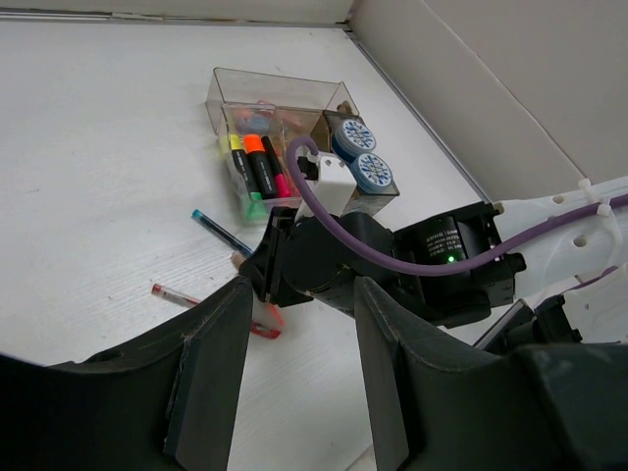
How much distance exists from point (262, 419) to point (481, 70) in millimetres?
746

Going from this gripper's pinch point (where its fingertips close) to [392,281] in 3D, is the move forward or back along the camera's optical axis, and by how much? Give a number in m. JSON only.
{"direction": "forward", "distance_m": 0.126}

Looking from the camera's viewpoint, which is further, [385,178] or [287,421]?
[385,178]

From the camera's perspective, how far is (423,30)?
32.21 inches

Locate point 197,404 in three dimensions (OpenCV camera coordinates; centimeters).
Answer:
(-2.6, 3.5, 8.3)

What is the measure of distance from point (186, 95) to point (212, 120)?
2.28 inches

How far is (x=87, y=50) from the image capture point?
53.7 centimetres

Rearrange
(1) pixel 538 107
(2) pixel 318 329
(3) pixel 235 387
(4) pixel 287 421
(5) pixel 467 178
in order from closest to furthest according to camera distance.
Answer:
(3) pixel 235 387 < (4) pixel 287 421 < (2) pixel 318 329 < (1) pixel 538 107 < (5) pixel 467 178

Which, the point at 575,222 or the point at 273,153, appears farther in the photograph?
the point at 273,153

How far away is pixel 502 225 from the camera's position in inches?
10.77

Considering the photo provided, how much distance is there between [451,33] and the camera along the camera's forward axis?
777mm

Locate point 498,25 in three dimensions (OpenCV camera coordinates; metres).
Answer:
(0.341, -0.404, 0.710)

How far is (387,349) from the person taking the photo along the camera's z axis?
0.268 ft

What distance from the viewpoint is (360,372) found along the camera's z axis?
46.3 centimetres

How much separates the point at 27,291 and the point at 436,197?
0.620 metres

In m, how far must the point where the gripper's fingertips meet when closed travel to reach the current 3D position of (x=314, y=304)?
0.340

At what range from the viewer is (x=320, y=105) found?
26.64 inches

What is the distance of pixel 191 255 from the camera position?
0.448 metres

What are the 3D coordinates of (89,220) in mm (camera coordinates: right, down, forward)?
(-249, -23, 417)

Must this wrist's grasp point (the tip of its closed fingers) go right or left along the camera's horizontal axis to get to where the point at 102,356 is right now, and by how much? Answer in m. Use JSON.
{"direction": "left", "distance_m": 0.036}

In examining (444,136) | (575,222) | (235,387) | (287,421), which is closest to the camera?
(235,387)

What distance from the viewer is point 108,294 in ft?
1.271

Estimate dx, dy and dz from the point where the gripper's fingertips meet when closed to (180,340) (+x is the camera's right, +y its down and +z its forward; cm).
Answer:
(-2.4, 0.6, -6.6)

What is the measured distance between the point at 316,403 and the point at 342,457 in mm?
61

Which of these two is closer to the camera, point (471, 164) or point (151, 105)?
point (151, 105)

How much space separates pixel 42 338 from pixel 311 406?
27.1 centimetres

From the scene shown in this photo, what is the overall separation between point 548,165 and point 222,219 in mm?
621
